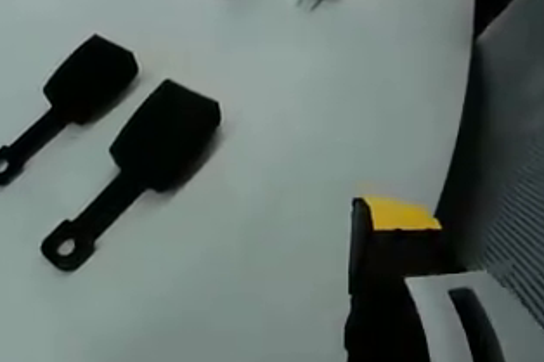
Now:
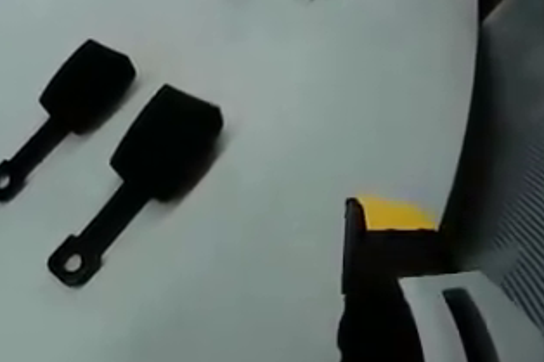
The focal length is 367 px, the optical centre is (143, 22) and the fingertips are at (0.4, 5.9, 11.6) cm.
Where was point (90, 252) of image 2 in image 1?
[84, 237]
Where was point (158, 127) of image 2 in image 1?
[157, 120]
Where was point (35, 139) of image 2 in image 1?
[36, 127]
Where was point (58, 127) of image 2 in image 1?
[59, 116]
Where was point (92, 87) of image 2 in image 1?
[95, 80]
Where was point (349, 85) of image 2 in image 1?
[344, 91]
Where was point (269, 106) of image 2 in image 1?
[266, 106]
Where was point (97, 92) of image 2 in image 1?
[100, 85]
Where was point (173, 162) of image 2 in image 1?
[171, 154]
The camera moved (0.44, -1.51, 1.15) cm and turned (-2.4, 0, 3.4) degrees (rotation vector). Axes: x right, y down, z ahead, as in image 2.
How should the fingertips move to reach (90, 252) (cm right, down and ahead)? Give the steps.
Match in image 1: (84, 237)
Lens distortion: too large to triangulate
Depth ≈ 20.3 cm
Right of the camera ≈ -3.4 cm
Down from the camera ≈ 14.9 cm
Offset = (right, down, depth) - fingertips = (-3.4, 14.9, 20.3) - (0.4, 5.9, 11.6) = (-3.8, 9.0, 8.7) cm
Would the fingertips close on that exact spot? no
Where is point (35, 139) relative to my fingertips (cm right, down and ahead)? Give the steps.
Match in image 1: (36, 127)
Lens distortion: too large to triangulate
Depth ≈ 27.7 cm
Right of the camera ≈ -8.8 cm
Down from the camera ≈ 9.5 cm
Offset = (right, down, depth) - fingertips = (-8.8, 9.5, 27.7) - (0.4, 5.9, 11.6) = (-9.2, 3.6, 16.1) cm
Would the fingertips close on that exact spot? no
